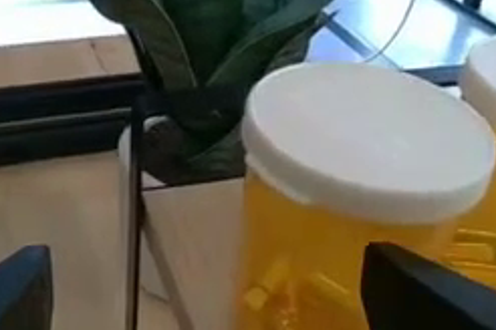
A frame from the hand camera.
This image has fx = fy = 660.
how wide the white cap seen at 369,145 is? Use centimetres. Digits only.

4.4

how far away is the white cap seen at 369,145 from the camera in this shot
Use centimetres. Digits only.

11.4

